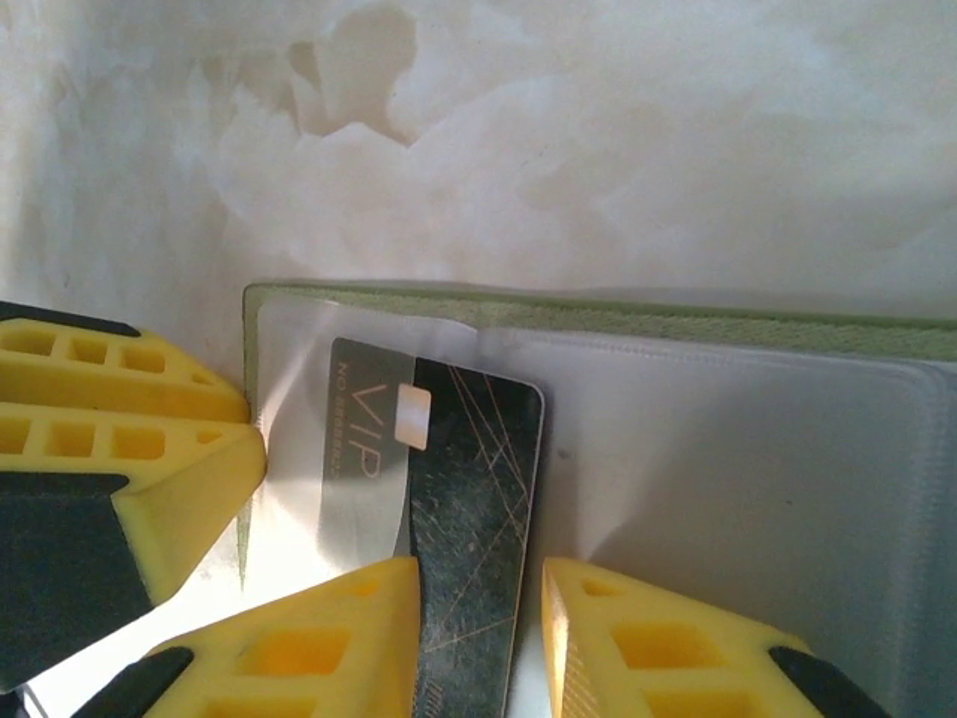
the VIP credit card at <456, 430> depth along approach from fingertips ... 2.9 cm
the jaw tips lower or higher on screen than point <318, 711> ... higher
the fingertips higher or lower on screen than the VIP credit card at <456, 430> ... lower
